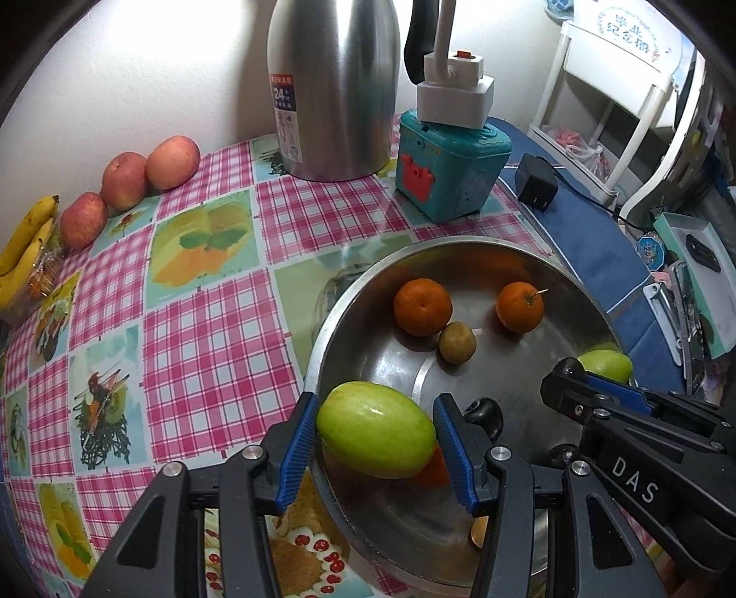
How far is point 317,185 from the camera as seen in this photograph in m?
0.260

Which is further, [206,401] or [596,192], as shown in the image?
[596,192]

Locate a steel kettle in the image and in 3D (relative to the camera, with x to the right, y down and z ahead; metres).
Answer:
[336,88], at (-0.031, -0.198, 0.175)

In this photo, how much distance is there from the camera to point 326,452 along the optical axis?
0.128m

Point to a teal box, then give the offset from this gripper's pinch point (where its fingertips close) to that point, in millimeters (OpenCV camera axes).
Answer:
[453,175], offset (62, -148, 58)

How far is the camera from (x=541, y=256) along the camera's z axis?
188mm

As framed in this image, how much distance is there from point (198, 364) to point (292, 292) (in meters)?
0.087

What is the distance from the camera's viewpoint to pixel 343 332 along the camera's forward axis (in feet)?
0.520

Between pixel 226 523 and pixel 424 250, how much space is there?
179 mm

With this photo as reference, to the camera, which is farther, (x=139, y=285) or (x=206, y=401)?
(x=139, y=285)

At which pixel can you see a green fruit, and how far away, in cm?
[377, 430], 9.9 cm

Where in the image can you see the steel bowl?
(322, 331)

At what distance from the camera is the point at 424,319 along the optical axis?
16.8cm

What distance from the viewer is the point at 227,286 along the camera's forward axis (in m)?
0.199

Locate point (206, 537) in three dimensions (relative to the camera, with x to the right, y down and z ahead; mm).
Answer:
(-108, 138, 120)

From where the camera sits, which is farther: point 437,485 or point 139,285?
point 139,285

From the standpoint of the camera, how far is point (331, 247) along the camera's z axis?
8.62 inches

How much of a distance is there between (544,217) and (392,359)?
0.246 meters

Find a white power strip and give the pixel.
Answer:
[456,99]

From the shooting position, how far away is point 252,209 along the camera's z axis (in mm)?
236

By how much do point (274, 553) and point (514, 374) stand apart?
0.200m

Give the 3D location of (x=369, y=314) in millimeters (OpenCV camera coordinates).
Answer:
(-2, -6, 173)
